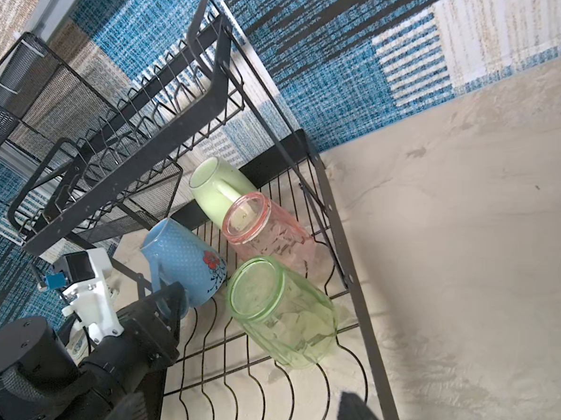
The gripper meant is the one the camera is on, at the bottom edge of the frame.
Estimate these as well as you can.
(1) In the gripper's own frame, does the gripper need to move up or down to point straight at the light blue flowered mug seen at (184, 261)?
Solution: Move down.
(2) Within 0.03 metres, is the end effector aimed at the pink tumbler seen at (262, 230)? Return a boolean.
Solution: False
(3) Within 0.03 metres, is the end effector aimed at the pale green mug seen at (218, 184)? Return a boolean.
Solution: False
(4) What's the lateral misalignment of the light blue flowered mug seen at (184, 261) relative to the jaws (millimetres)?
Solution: Around 76 millimetres to the left.
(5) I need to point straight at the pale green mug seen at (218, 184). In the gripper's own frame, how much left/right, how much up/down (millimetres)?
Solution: It's 32 millimetres to the left and 49 millimetres down.
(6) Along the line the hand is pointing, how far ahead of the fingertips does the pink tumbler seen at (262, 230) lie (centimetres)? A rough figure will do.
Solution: 25 centimetres from the fingertips.
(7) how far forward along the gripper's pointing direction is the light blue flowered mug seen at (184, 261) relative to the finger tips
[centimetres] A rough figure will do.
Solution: Estimated 29 centimetres.
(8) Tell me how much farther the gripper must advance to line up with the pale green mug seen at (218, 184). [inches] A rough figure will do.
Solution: About 14 inches along the axis.
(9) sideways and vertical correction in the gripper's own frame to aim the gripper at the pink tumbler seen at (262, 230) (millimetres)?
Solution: In the gripper frame, pointing the fingers straight at the pink tumbler seen at (262, 230) calls for a shift of 22 millimetres to the right and 62 millimetres down.
